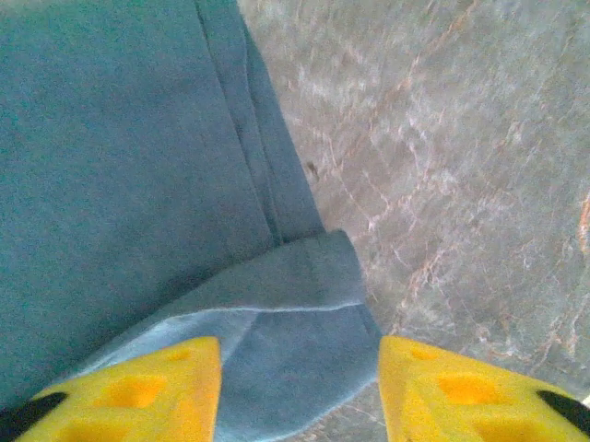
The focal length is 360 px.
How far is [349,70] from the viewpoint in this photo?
147 millimetres

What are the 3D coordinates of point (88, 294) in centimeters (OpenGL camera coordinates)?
(-7.9, -2.9, -13.5)

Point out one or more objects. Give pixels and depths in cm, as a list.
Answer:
- shirt [295, 350]: 16.3 cm

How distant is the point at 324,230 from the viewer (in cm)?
15.9

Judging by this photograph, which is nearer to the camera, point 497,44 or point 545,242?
point 497,44

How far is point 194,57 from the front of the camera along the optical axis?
0.129 metres

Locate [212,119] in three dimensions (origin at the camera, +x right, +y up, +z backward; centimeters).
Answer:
(-3.2, 3.7, -13.5)

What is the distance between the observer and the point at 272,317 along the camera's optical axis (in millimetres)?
156

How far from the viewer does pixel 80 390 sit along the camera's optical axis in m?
0.065

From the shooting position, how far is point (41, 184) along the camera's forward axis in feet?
0.406

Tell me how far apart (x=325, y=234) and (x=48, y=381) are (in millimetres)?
124

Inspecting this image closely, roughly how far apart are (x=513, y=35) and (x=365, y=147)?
90 millimetres

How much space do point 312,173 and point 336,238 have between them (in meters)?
0.031

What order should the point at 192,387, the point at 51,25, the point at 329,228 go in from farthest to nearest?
the point at 329,228, the point at 51,25, the point at 192,387

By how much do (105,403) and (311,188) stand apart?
0.107 m

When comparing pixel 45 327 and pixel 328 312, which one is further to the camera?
pixel 328 312

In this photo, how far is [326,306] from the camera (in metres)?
0.159

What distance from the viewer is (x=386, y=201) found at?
16.4cm
